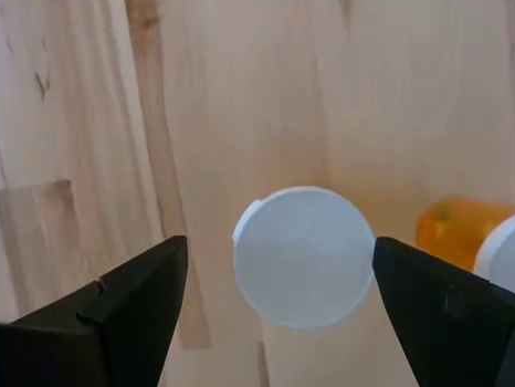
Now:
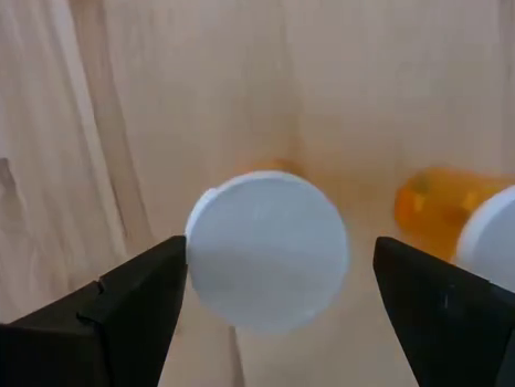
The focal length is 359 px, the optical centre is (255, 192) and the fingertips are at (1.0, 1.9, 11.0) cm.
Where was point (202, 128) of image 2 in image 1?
[241, 158]
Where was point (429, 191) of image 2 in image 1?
[449, 219]
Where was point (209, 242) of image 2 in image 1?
[255, 251]
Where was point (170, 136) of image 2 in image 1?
[212, 164]
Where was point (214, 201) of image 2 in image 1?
[259, 211]
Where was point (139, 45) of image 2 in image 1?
[190, 87]
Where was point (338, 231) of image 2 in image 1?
[368, 243]
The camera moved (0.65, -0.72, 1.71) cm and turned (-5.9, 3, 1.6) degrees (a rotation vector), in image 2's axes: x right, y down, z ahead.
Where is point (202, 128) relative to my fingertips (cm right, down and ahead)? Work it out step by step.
In image 1: (241, 158)
Lens distortion: small
Without the rotation = (241, 158) rotated by (5.9, -3, -1.6) degrees = (220, 121)
Shift in x = 220 − 202 = 18 px
Pixels from centre = 220 − 255 = -35 px
Depth = (focal length × move right − pixels from centre × move ahead) ÷ shift = (359 × 0.65 − (-35) × 1.71) ÷ 18 = (233.35 − (-59.85)) ÷ 18 = 293.2 ÷ 18 = 16.3 cm
Right of the camera = (x − centre x) × depth ÷ focal length = (202 − 255) × 16.3 ÷ 359 = -2.4 cm
Down from the camera = (y − centre y) × depth ÷ focal length = (128 − 192) × 16.3 ÷ 359 = -2.9 cm
Offset = (right, down, depth) − fingertips = (-2.4, -2.9, 16.3) − (1.0, 1.9, 11.0) = (-3.4, -4.8, 5.3) cm
Is that point where the fingertips would close? no
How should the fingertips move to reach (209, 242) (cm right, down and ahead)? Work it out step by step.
In image 1: (255, 251)
Lens distortion: small
Without the rotation = (255, 251) rotated by (5.9, -3, -1.6) degrees = (237, 214)
Shift in x = 237 − 209 = 28 px
Pixels from centre = 237 − 255 = -18 px
Depth = (focal length × move right − pixels from centre × move ahead) ÷ shift = (359 × 0.65 − (-18) × 1.71) ÷ 28 = (233.35 − (-30.78)) ÷ 28 = 264.13 ÷ 28 = 9.4 cm
Right of the camera = (x − centre x) × depth ÷ focal length = (209 − 255) × 9.4 ÷ 359 = -1.2 cm
Down from the camera = (y − centre y) × depth ÷ focal length = (242 − 192) × 9.4 ÷ 359 = 1.3 cm
Offset = (right, down, depth) − fingertips = (-1.2, 1.3, 9.4) − (1.0, 1.9, 11.0) = (-2.2, -0.6, -1.6) cm
Is that point where the fingertips would close? maybe
